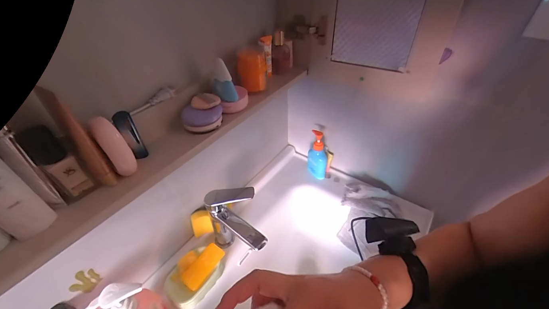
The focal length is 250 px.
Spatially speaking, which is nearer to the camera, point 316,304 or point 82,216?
point 316,304

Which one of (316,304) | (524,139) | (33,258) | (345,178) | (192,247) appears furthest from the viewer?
(345,178)

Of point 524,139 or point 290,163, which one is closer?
point 524,139

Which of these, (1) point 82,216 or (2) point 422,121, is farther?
(2) point 422,121

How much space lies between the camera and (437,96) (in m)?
0.535

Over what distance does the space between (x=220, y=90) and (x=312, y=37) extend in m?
0.277

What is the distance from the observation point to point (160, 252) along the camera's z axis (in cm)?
60.6

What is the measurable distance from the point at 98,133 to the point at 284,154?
622 millimetres

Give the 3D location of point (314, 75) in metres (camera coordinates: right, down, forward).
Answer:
(0.108, -0.213, 0.664)

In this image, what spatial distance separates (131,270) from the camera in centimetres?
57.7

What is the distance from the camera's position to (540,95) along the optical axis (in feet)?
1.444

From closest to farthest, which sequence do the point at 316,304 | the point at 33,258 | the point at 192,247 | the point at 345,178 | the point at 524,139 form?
the point at 316,304 → the point at 33,258 → the point at 524,139 → the point at 192,247 → the point at 345,178

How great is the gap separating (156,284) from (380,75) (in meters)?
0.704

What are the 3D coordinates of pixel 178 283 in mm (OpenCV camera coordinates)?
(-220, 296, 573)

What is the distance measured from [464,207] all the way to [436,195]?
0.071 m

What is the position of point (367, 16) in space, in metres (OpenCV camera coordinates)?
(0.199, -0.293, 0.524)

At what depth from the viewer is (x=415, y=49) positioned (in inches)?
19.77

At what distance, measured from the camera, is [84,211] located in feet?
1.142

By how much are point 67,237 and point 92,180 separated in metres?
0.084

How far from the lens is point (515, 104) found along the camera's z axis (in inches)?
18.29

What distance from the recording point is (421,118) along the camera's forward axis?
58.8 centimetres

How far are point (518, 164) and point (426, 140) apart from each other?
0.180 metres

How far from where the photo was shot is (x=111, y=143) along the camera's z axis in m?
0.331
